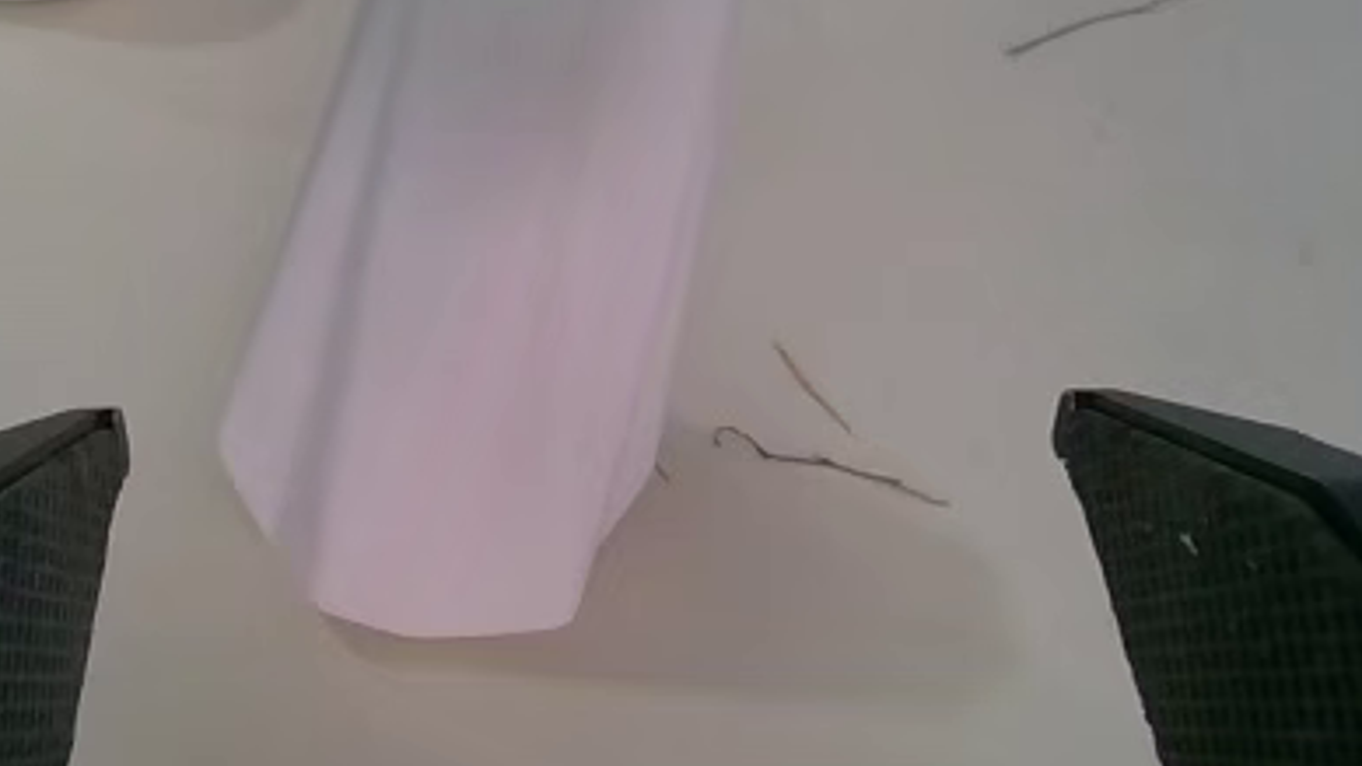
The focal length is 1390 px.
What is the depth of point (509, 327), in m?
0.218
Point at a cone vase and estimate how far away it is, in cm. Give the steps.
Position in the image: (495, 201)
Edge pixels: (324, 130), (694, 250)
Size in the image = sqrt((694 - 324)^2 + (250 - 130)^2) = 389 px
True size: about 6.0 cm
Depth = focal length * true size / size in the image = 1390 * 6.0 / 389 = 21.4 cm
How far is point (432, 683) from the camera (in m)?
0.248
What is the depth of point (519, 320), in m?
0.216
